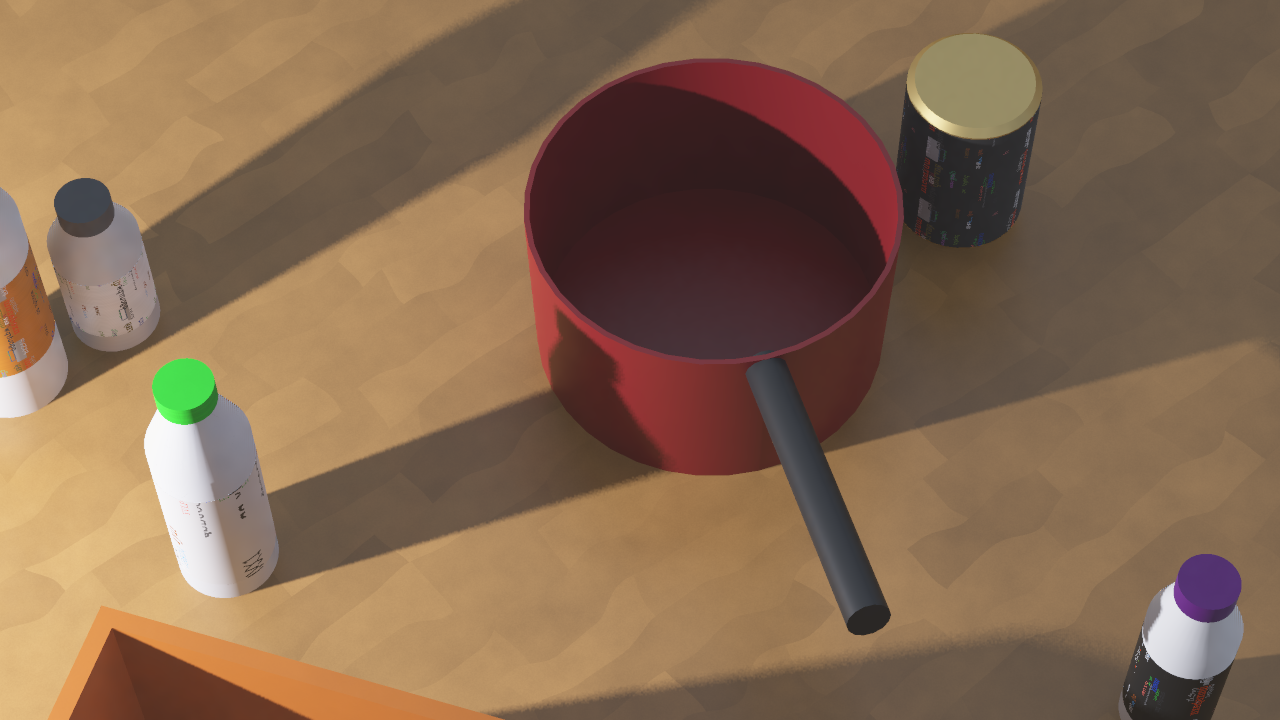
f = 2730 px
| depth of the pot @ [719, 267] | 1.55 metres |
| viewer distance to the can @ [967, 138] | 1.47 metres |
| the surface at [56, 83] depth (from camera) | 1.63 metres |
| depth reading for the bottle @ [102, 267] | 1.46 metres |
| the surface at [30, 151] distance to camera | 1.60 metres |
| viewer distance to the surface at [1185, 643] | 1.30 metres |
